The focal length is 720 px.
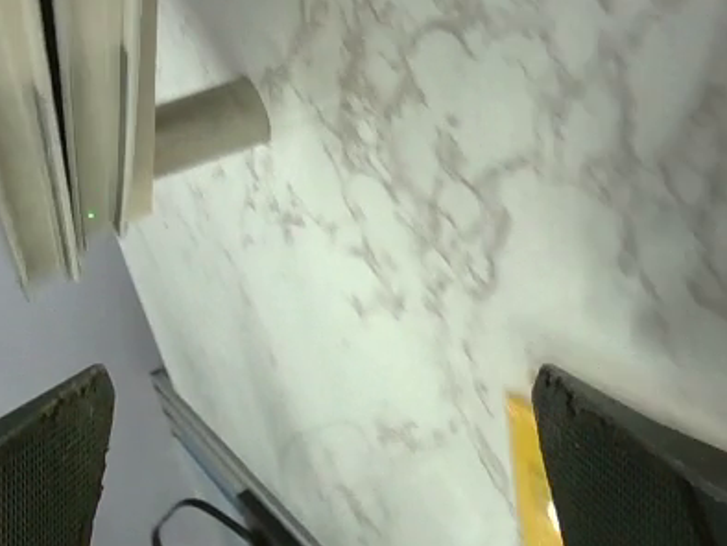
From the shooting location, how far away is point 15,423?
108 mm

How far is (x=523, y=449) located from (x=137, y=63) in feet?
0.449

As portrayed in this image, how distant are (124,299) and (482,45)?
0.589 meters

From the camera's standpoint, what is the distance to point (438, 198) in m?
0.195

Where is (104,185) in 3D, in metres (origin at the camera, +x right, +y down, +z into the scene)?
(-0.071, -0.024, 0.195)

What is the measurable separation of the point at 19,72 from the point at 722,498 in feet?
0.410

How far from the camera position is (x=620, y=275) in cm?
15.3

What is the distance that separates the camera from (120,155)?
185mm

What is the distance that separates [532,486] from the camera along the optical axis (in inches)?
7.72

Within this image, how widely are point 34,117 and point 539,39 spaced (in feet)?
0.331

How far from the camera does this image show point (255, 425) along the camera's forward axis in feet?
1.500

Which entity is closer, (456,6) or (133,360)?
(456,6)

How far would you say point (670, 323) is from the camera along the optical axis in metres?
0.147

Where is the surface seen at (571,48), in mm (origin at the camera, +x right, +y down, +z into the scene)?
(40, -43, 140)

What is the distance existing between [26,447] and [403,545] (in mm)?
247

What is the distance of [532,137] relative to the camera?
15.8cm

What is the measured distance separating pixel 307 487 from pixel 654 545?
13.31 inches

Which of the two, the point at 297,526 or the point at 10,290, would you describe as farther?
the point at 10,290

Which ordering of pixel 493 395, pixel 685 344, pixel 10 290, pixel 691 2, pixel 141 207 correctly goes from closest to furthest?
pixel 691 2, pixel 685 344, pixel 493 395, pixel 141 207, pixel 10 290

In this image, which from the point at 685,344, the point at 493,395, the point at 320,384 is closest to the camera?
the point at 685,344

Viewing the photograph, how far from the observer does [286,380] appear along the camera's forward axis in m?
0.367

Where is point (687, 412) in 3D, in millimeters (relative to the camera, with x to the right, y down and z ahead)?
(68, 29, 153)

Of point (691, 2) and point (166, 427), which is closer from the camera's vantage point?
point (691, 2)
